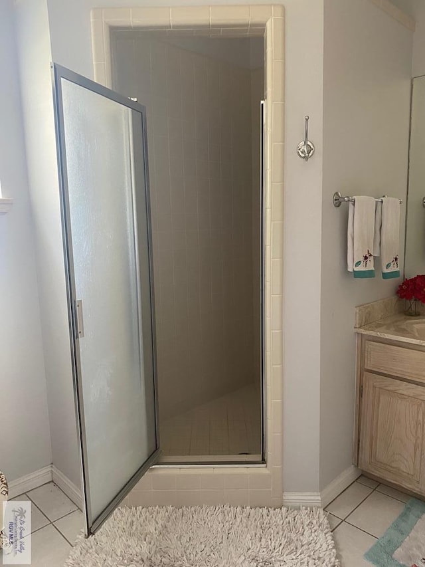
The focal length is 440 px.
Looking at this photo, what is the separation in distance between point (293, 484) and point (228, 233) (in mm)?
1704

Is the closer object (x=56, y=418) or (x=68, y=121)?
(x=68, y=121)

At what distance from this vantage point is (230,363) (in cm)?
326

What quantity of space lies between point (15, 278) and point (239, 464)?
1429 mm

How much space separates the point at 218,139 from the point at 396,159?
120cm

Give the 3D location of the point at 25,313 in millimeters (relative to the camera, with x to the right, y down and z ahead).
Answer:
(-959, 153, 2240)

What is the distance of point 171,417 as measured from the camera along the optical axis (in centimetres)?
288

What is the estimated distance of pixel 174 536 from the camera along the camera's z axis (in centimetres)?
189

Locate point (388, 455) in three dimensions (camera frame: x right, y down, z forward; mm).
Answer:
(866, 848, 2152)

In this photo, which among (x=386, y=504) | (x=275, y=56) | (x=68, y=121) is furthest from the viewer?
(x=386, y=504)

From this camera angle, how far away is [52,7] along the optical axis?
1772 mm

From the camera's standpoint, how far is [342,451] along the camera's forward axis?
2.23 metres

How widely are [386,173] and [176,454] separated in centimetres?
182

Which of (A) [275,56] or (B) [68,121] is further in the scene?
(A) [275,56]

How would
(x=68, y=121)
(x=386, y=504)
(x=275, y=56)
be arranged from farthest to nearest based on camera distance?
(x=386, y=504), (x=275, y=56), (x=68, y=121)

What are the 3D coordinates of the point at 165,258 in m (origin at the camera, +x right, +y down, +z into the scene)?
(-0.31, -0.16, 2.84)

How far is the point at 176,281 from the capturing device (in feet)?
9.55

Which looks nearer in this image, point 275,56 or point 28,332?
point 275,56

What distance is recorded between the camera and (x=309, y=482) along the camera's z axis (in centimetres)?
208

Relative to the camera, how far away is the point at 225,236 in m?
3.12

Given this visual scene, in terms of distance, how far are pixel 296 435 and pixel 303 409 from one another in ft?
0.44

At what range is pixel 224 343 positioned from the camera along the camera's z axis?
10.6 ft

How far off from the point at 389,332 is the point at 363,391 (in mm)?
348
